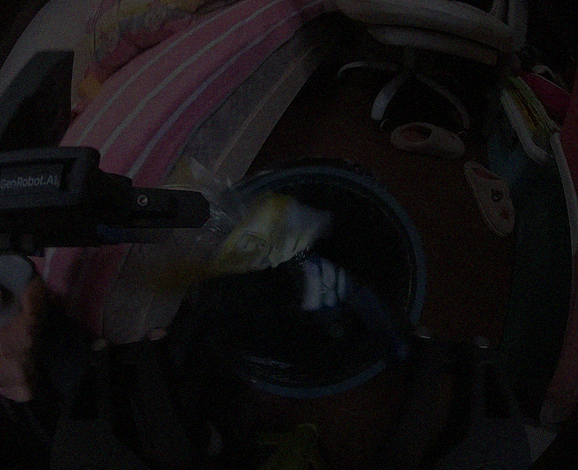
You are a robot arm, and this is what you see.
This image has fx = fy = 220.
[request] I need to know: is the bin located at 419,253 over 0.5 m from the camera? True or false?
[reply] False.
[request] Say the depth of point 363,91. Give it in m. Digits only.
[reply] 0.758
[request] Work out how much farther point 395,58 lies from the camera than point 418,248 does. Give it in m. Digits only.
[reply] 0.437
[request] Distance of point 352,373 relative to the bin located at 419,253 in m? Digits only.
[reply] 0.142
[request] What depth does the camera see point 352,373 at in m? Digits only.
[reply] 0.187
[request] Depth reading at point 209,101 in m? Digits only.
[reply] 0.331
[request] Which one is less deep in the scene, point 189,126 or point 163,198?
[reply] point 163,198
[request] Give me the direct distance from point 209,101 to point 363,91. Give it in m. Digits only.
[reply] 0.715
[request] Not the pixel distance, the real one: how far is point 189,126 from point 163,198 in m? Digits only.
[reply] 0.300
